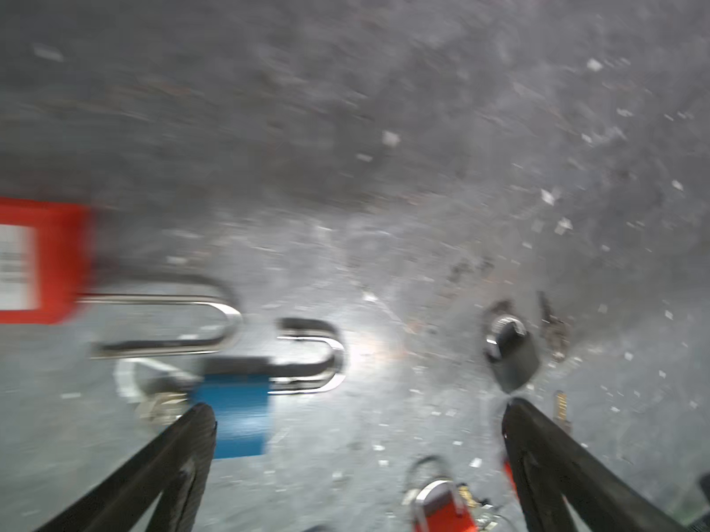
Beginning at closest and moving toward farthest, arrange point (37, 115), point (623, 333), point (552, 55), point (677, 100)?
point (37, 115) < point (552, 55) < point (677, 100) < point (623, 333)

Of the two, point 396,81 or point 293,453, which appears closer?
point 396,81

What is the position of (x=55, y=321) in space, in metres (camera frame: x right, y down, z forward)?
(-0.107, 0.018, 0.109)

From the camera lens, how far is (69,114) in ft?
0.359

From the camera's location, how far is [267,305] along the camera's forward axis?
0.488 ft

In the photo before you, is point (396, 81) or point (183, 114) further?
point (396, 81)

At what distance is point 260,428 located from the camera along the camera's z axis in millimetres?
145

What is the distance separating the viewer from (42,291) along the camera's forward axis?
0.104 meters

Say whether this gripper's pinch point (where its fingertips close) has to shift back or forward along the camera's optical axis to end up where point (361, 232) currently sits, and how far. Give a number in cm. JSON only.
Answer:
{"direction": "forward", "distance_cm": 5.7}

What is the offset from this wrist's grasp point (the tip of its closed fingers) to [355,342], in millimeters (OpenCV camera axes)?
(-1, -7, 72)

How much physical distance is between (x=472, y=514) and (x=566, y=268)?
0.185 metres

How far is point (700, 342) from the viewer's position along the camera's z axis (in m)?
0.277

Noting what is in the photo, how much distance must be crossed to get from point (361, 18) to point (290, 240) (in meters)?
0.099

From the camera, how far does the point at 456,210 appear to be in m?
0.167

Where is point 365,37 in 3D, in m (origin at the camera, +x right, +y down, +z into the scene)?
(0.005, -0.097, 0.131)

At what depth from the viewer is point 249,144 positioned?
0.423 feet

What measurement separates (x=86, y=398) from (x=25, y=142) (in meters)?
0.100

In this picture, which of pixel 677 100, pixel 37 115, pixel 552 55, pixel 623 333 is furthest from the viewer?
pixel 623 333

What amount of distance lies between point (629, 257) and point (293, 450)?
26.5cm

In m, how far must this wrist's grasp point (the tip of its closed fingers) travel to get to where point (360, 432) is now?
0.100

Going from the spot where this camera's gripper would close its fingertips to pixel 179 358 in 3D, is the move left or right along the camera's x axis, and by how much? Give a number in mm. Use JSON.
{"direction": "left", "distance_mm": 83}

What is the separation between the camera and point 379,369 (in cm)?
17.7

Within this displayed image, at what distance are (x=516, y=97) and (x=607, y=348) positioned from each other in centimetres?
20.1

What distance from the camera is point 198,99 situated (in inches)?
4.70

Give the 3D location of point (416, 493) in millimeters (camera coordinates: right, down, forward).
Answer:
(42, 146, 211)

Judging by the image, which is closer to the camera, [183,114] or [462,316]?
[183,114]

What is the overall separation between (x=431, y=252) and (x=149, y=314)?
0.141m
